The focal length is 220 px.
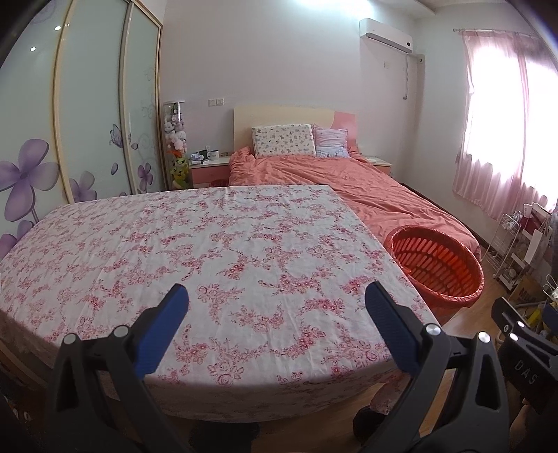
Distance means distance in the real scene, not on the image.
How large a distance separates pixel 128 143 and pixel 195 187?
0.898 metres

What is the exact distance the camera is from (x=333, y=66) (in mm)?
1985

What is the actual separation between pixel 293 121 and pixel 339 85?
806 millimetres

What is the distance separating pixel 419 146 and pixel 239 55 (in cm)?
269.5

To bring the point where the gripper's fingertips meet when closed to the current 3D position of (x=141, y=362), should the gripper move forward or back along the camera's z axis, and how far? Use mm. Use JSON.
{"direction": "back", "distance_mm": 73}

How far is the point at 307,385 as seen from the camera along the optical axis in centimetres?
18.7

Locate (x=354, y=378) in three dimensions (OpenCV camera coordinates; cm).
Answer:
(9.3, 18.2, 19.9)

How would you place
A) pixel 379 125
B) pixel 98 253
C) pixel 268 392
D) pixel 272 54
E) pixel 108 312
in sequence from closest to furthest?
pixel 268 392 < pixel 108 312 < pixel 98 253 < pixel 272 54 < pixel 379 125

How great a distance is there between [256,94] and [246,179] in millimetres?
1262

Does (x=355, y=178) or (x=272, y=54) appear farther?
(x=272, y=54)

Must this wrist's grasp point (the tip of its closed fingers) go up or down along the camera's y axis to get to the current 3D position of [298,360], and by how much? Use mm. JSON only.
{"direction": "down", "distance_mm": 113}

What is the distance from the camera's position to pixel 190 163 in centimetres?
201.6

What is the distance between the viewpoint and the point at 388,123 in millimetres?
2452

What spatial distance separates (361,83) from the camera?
6.995 ft

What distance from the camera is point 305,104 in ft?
7.213

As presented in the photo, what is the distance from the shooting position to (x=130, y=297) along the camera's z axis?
0.850 ft

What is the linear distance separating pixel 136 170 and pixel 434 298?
6.775 ft

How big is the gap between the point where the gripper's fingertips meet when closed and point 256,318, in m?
0.151

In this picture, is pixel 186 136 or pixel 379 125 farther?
pixel 379 125

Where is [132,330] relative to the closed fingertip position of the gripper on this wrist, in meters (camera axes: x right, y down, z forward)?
(-0.060, 0.008, -0.065)

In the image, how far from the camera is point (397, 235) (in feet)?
1.524

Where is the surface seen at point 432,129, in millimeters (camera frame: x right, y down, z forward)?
(2149, -1360, 2154)

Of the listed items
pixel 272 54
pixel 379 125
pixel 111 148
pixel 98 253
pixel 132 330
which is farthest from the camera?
pixel 379 125

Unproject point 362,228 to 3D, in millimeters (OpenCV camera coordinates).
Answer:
(192, 1, 460)

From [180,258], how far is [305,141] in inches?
83.29

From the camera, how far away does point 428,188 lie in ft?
8.072
